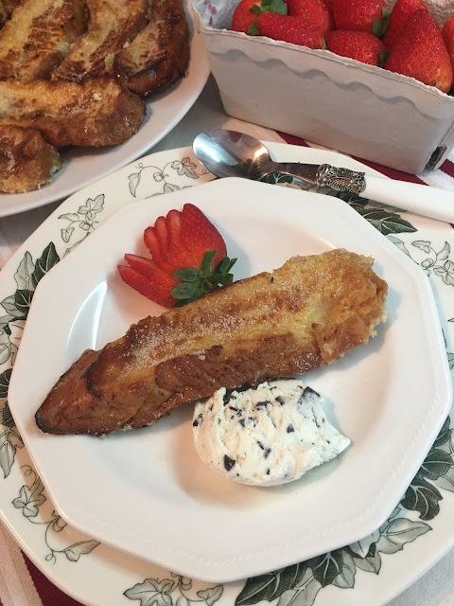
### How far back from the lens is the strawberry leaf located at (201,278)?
434 millimetres

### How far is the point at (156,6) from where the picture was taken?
550 millimetres

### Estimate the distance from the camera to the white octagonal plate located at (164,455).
407 millimetres

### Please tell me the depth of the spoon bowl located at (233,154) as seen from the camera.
495 millimetres

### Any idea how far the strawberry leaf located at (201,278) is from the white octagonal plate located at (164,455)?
93 millimetres

